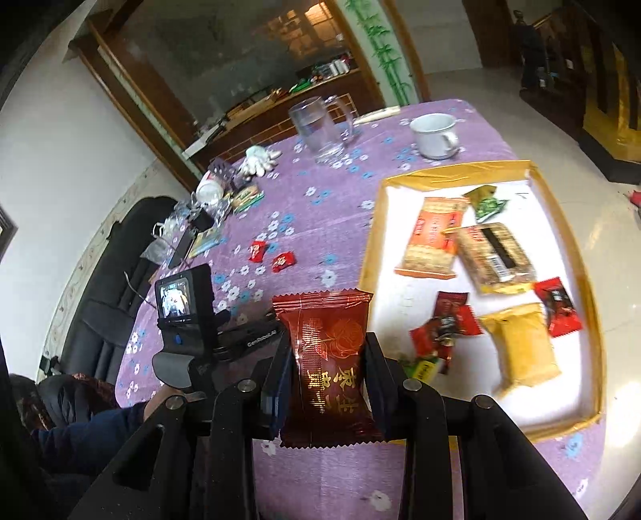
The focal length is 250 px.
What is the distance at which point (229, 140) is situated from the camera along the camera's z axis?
1212 millimetres

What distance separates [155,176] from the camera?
1.51 meters

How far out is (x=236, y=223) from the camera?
1.738 feet

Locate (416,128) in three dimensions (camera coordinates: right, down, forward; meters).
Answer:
(0.162, -0.265, 0.367)

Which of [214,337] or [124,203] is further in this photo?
[124,203]

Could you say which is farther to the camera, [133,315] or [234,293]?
[133,315]

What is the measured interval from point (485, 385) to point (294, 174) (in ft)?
1.83

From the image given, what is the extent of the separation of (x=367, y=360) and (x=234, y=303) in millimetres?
331

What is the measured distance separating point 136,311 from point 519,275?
5.139 ft

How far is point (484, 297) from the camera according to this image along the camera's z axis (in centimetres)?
21.2

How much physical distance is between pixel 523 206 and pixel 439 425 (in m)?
0.32

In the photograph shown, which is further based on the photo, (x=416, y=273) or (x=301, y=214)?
(x=301, y=214)

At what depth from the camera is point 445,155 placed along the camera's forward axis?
0.36 m

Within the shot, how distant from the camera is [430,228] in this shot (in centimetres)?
27.1

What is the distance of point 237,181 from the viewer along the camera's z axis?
2.117 ft

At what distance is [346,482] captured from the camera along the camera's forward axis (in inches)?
6.54

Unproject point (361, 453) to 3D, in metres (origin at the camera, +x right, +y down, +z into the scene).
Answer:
(0.032, 0.164, 0.183)

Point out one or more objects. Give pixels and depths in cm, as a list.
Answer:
- gold-rimmed tray (371, 244): 27.8 cm
- dark red snack packet (327, 352): 10.5 cm
